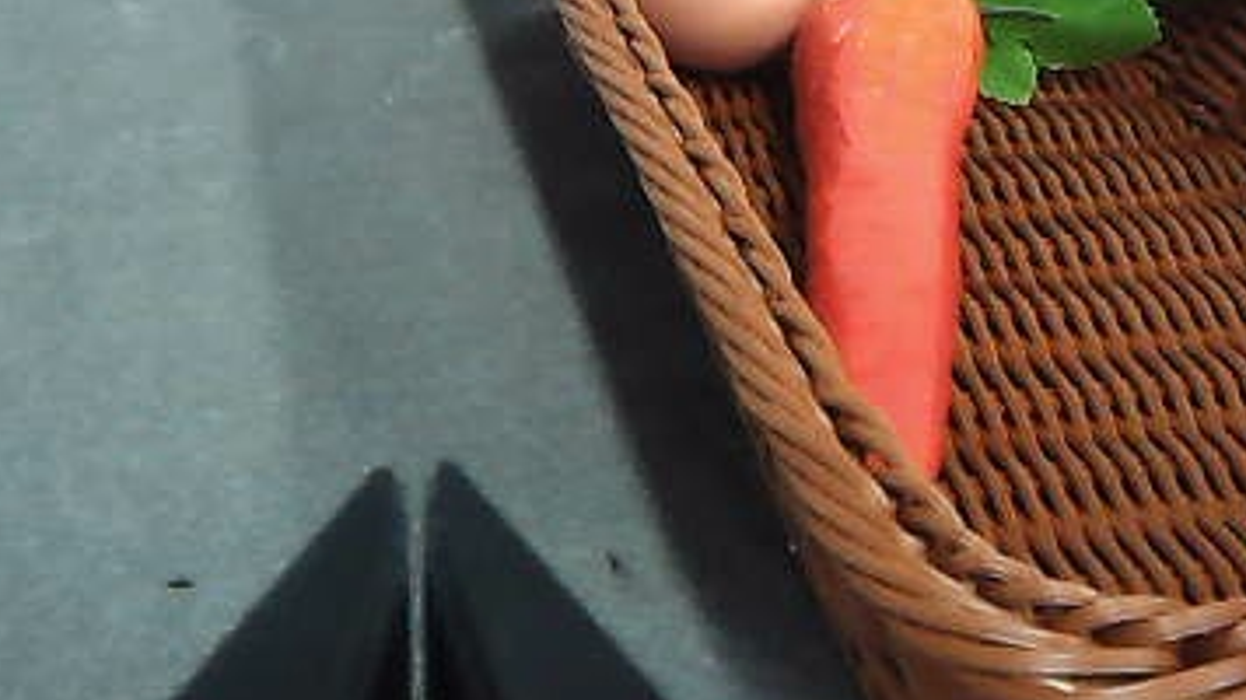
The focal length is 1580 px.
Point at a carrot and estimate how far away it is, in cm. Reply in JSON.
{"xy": [894, 36], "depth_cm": 32.6}
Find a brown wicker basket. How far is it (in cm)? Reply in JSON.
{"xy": [1212, 537], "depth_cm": 26.7}
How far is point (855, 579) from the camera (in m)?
0.191
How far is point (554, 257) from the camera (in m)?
0.339
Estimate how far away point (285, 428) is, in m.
0.292
